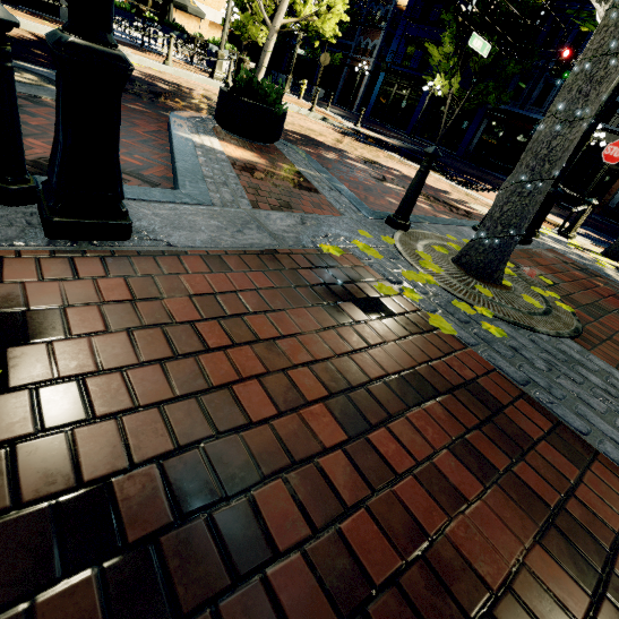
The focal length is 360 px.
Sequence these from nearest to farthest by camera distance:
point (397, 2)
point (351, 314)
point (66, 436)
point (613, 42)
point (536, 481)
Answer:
point (66, 436), point (536, 481), point (351, 314), point (613, 42), point (397, 2)

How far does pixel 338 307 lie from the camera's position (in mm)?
2172

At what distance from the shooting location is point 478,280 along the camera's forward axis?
3377 mm

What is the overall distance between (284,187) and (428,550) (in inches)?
138

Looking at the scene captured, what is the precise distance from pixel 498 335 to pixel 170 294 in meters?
2.12

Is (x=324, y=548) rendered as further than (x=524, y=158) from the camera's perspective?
No

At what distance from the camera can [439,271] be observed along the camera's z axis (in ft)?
10.5

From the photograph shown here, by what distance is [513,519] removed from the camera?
1355 mm

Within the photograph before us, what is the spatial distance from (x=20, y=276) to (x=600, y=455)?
2.80 meters

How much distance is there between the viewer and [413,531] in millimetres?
1185

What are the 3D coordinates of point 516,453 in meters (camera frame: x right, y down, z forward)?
(0.91, 0.63, 1.66)

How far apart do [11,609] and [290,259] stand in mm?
2012

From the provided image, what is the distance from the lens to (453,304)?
8.92ft

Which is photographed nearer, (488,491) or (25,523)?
(25,523)

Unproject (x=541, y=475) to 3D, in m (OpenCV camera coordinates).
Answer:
(0.98, 0.70, 1.60)

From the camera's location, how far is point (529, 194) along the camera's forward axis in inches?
120

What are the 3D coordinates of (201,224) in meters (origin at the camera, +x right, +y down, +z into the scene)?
(-0.73, -0.58, 2.40)

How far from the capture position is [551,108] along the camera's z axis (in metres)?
2.84

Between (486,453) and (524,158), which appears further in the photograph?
(524,158)

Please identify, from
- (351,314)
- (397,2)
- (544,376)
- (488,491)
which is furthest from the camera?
(397,2)

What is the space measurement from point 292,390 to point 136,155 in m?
3.22

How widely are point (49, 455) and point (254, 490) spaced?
1.87 ft

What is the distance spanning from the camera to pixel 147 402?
122 centimetres
